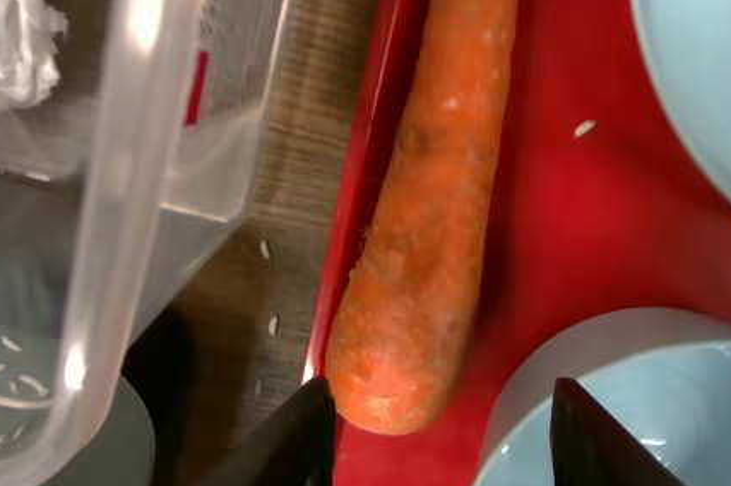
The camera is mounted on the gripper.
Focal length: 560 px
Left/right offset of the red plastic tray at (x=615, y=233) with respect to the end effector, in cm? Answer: My estimate is 5 cm right.
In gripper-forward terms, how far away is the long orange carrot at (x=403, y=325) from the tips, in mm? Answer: The long orange carrot at (x=403, y=325): 38 mm.
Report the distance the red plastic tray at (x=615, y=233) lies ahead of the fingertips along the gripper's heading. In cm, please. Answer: It's 8 cm.
